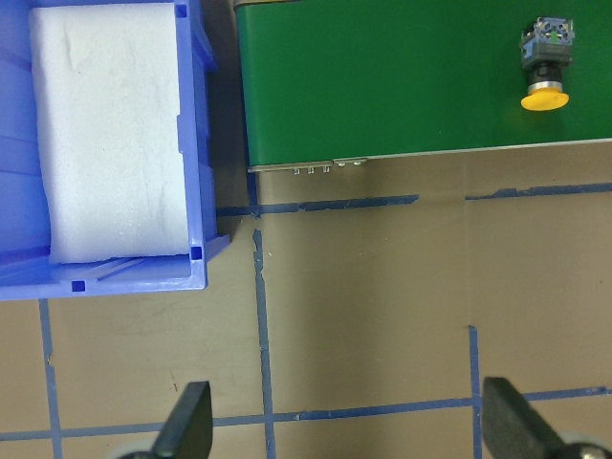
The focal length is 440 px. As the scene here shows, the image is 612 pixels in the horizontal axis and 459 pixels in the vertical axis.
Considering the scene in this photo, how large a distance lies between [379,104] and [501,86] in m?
0.121

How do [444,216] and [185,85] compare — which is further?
[444,216]

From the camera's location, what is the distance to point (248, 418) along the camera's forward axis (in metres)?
0.503

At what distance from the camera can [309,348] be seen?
0.501m

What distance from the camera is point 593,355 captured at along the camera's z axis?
514 millimetres

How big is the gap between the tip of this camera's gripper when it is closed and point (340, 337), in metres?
0.348

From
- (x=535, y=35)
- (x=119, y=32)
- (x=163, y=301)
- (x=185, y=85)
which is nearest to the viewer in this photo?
(x=185, y=85)

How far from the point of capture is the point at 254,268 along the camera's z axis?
0.494 metres

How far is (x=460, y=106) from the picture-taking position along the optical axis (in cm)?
42.4

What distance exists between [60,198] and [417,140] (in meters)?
0.360

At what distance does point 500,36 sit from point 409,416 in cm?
41.6

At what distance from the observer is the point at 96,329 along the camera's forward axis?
1.610ft

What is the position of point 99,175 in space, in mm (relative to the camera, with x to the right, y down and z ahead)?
(-214, -54, 449)

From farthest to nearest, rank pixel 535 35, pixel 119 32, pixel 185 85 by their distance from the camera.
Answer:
pixel 119 32, pixel 535 35, pixel 185 85

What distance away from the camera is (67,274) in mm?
393

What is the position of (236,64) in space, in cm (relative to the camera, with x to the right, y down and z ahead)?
(-8.0, -17.8, 48.0)

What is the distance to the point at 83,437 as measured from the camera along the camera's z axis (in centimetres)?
49.7

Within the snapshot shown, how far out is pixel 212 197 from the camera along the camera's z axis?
47.1cm

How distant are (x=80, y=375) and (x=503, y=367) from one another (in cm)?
48.0

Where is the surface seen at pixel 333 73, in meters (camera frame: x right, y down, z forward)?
(0.022, -0.147, 0.417)

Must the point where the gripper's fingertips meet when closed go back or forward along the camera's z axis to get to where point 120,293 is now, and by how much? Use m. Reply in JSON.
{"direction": "forward", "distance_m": 0.188}

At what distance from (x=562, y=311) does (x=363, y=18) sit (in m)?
0.391

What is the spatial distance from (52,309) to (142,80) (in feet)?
0.880

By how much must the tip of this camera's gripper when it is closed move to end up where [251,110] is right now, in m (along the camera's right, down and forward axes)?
(-0.067, -0.170, 0.256)

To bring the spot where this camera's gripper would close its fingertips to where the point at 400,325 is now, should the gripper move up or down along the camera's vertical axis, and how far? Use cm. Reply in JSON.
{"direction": "down", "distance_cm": 5.2}

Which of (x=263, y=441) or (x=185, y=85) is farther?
(x=263, y=441)

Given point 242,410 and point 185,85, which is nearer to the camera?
point 185,85
